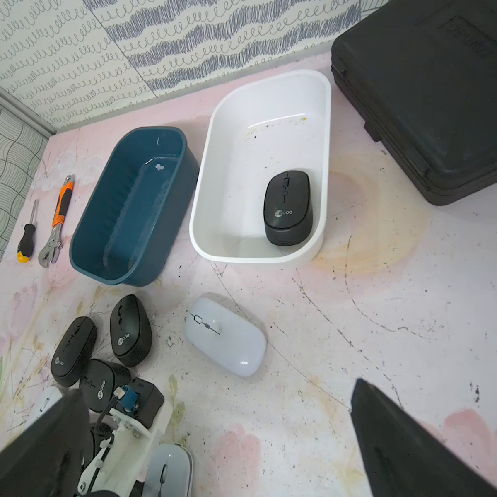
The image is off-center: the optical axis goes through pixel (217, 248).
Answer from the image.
Determine where the black mouse lies with respect to the gripper's fingertips, reporting x, y, z in cm with camera axes x right, y down, z forward.
(8.4, -9.3, 24.5)
